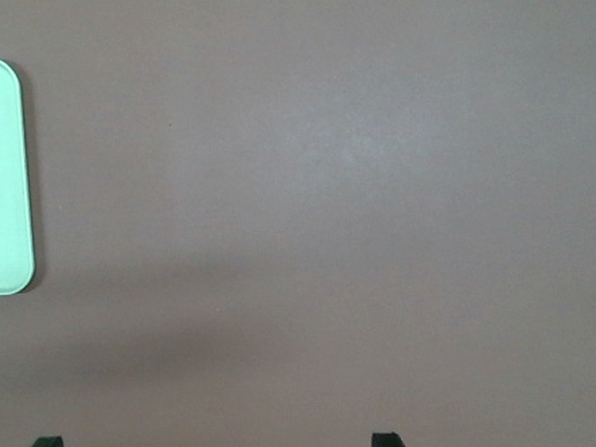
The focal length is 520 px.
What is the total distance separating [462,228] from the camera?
604mm

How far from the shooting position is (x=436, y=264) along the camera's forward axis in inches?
23.78

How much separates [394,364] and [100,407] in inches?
13.78

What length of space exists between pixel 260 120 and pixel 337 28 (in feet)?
0.423

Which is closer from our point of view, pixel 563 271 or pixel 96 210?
pixel 96 210

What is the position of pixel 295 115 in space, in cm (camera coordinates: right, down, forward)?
(-0.4, -11.9, 58.6)

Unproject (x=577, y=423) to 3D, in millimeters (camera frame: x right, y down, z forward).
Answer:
(327, 235, 623)

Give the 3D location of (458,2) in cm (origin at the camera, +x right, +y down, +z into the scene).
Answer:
(17.2, -23.9, 59.1)

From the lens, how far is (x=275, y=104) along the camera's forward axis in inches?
22.99

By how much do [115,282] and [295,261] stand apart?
0.684 ft

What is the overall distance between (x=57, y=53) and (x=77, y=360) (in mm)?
350

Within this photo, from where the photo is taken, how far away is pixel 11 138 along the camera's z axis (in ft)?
1.849

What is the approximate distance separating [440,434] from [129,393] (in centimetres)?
36.9

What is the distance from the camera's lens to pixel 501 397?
0.616m

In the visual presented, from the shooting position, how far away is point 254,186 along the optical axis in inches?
23.11

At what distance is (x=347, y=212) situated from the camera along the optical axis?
0.595 metres

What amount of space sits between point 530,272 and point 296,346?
279 millimetres

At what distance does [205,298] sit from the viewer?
58.9cm

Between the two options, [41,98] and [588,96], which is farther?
[588,96]

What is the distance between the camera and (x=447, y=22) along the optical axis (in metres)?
0.592
